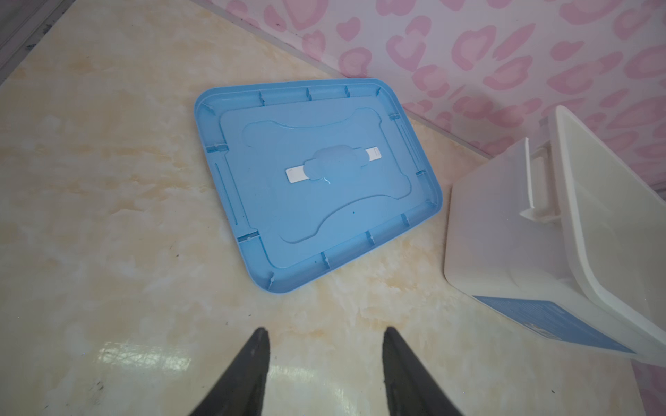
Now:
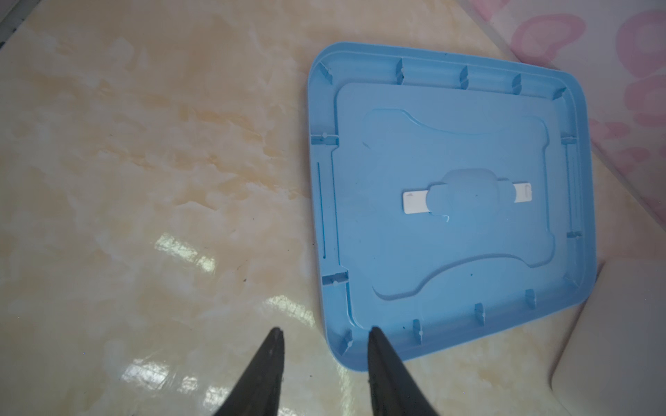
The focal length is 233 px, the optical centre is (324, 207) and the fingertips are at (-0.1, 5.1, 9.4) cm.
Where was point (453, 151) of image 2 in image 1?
[314, 138]
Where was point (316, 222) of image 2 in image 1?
[222, 198]
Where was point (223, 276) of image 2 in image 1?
[159, 256]
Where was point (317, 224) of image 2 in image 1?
[224, 202]
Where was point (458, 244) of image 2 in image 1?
[337, 195]
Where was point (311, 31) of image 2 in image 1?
[192, 87]
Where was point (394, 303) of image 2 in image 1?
[300, 244]
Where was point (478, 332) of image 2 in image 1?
[370, 249]
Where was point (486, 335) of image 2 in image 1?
[376, 249]
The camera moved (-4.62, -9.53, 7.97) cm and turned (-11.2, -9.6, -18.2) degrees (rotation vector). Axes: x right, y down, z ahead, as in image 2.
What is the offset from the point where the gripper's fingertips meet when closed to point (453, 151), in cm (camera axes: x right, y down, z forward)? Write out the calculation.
In image 1: (314, 138)
Lens distortion: small
Corrected for the turn = (314, 138) rotated by (11.2, 9.6, 18.2) degrees = (386, 91)
Disparity in x = 386 − 453 = -67 px
Pixels from centre = 386 − 324 = 62 px
Depth = (focal length × move right − pixels from centre × move ahead) / disparity = (233 × (-4.62) − 62 × 7.97) / (-67) = (-1076.46 − 494.14) / (-67) = -1570.6 / (-67) = 23.4 cm
Right of the camera ≈ 13.0 cm
Down from the camera ≈ -5.3 cm
From the fingertips = (right, down, depth) − fingertips = (13.0, -5.3, 23.4) − (-0.1, 5.1, 9.4) = (13.1, -10.4, 14.0) cm
Would closing now pinch that exact spot? no
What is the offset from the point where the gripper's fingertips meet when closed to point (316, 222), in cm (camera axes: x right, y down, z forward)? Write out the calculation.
In image 1: (222, 198)
Lens distortion: small
Corrected for the turn = (222, 198) rotated by (11.2, 9.6, 18.2) degrees = (277, 129)
Disparity in y = 129 − 222 = -93 px
Pixels from centre = 129 − 207 = -78 px
Depth = (focal length × move down − pixels from centre × move ahead) / disparity = (233 × (-9.53) − (-78) × 7.97) / (-93) = (-2220.49 − (-621.66)) / (-93) = -1598.83 / (-93) = 17.2 cm
Right of the camera = (x − centre x) × depth / focal length = (316 − 324) × 17.2 / 233 = -0.6 cm
Down from the camera = (y − centre y) × depth / focal length = (222 − 207) × 17.2 / 233 = 1.1 cm
From the fingertips = (right, down, depth) − fingertips = (-0.6, 1.1, 17.2) − (-0.1, 5.1, 9.4) = (-0.5, -4.0, 7.8) cm
Would closing now pinch that exact spot? no
